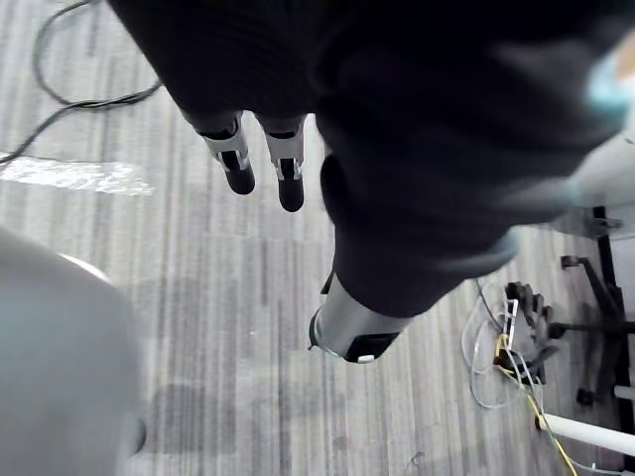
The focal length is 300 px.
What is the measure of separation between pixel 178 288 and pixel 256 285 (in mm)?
151

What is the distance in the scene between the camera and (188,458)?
1.800ft

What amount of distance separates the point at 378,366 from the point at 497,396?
561 millimetres

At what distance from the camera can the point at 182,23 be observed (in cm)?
6.6

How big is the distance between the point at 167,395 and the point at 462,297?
0.890m

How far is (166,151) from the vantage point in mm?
569

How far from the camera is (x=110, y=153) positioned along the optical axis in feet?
1.717

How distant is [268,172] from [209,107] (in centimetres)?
60.7

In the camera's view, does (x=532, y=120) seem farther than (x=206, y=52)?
No

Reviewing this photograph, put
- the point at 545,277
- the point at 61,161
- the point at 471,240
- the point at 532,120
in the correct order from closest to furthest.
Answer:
1. the point at 532,120
2. the point at 471,240
3. the point at 61,161
4. the point at 545,277

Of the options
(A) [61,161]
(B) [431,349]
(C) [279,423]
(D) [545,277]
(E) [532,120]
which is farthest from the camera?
(D) [545,277]

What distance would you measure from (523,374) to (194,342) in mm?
1099

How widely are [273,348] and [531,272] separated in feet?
3.602

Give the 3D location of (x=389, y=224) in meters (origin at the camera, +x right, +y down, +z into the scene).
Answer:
(0.015, -0.006, 0.070)

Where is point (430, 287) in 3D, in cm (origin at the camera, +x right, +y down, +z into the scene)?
(3.0, 1.0, 8.6)

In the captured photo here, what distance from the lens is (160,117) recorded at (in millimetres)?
569

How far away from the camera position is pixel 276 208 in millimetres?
688

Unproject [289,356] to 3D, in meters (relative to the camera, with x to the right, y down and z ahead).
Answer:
(-0.080, 0.237, 0.673)

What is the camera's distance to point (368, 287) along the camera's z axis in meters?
0.093

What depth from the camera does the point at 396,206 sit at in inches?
2.53

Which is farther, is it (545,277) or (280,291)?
(545,277)

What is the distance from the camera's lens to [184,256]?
0.578 m

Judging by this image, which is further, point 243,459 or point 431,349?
point 431,349
